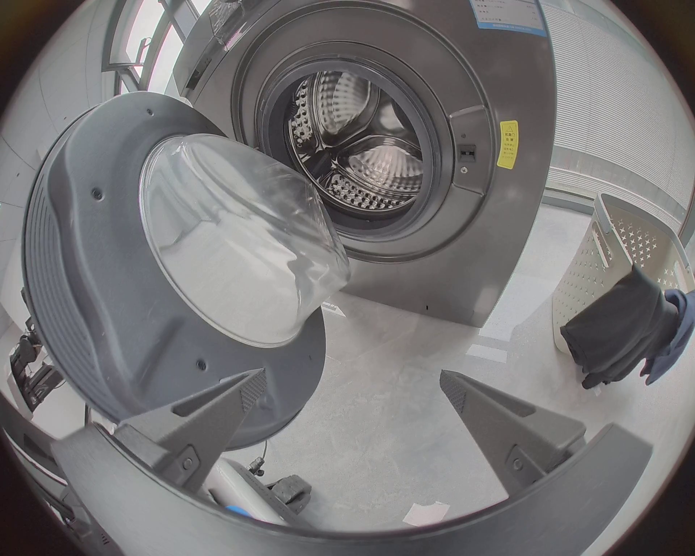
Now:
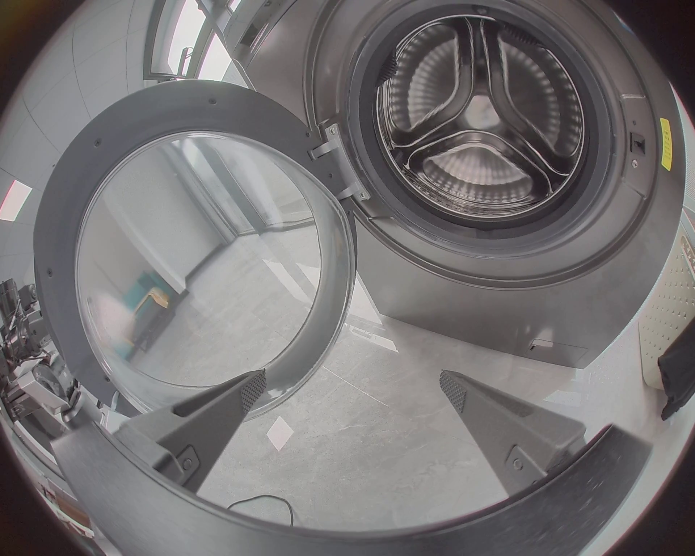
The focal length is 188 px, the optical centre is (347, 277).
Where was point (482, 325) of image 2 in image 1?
[386, 290]
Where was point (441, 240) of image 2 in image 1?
[338, 229]
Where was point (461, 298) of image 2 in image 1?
[364, 269]
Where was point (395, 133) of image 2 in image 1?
[325, 136]
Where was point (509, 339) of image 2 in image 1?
[409, 300]
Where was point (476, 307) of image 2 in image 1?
[376, 275]
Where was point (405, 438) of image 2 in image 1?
[337, 378]
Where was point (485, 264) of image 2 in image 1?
[369, 245]
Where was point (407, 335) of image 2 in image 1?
[340, 300]
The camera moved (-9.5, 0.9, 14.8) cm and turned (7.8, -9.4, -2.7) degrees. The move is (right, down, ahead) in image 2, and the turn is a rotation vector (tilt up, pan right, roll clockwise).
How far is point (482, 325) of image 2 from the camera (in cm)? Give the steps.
Match in image 1: (386, 290)
Lens distortion: too large to triangulate
Depth ~ 34.1 cm
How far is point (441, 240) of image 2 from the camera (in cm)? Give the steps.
Match in image 1: (338, 229)
Lens distortion: too large to triangulate
Depth ~ 27.2 cm
